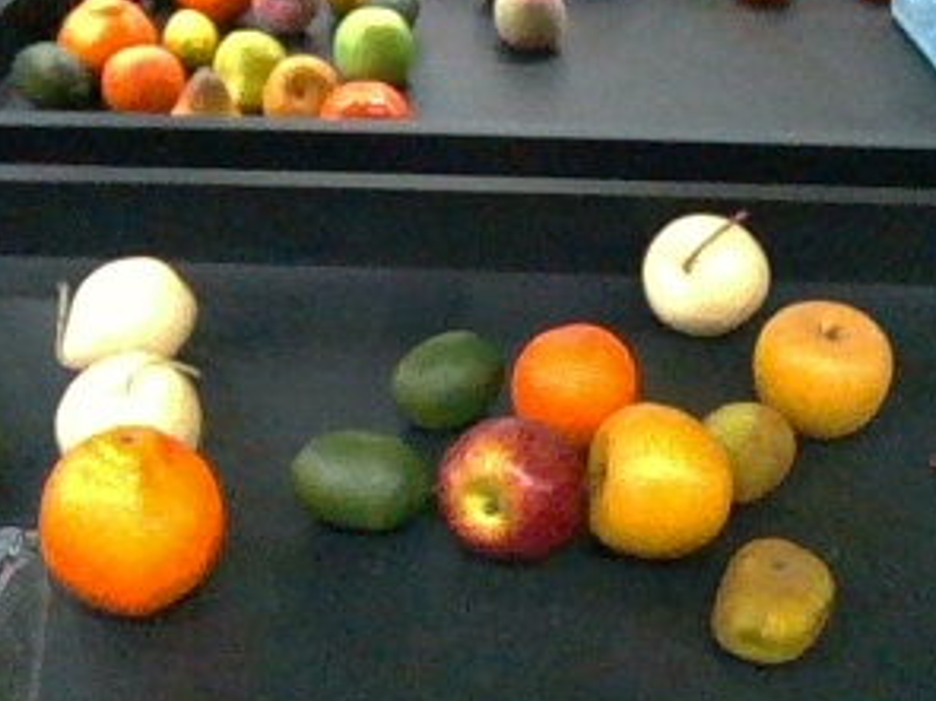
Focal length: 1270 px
With y growing downward, would a filter keeping objects whose y is greater than the y of the brownish fruit @ (775, 604) keep the small yellow fruit @ (750, 445)? no
Looking at the front of a transparency of this image, is the apple @ (509, 486) on the left or right of the orange-yellow fruit @ (655, 483)? left
Viewing this photo on a small screen that starts at the top and scrolls down, which of the brownish fruit @ (775, 604) or the small yellow fruit @ (750, 445) comes into view first? the small yellow fruit
Which image direction, right or left, takes a centred tool away from the orange-yellow fruit @ (655, 483)? left
A curtain drawn sideways across the camera's view hides the brownish fruit @ (775, 604) sooner than the apple @ (509, 486). Was it drawn from the left or right? right
